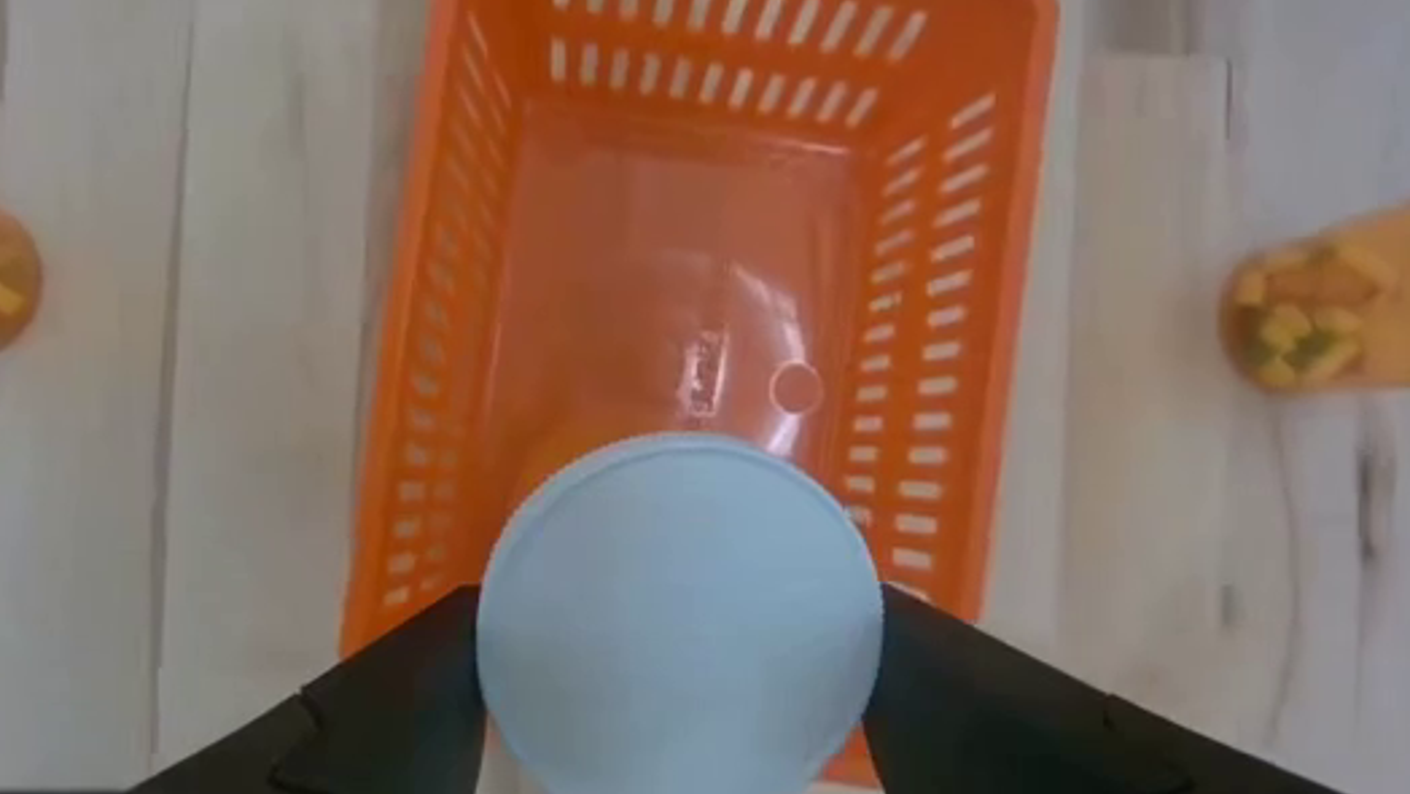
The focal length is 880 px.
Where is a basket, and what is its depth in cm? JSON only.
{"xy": [727, 165], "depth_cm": 21.2}
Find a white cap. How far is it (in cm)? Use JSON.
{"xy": [679, 601], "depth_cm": 9.2}
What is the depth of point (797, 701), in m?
0.095
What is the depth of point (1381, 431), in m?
0.220
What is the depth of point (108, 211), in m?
0.208
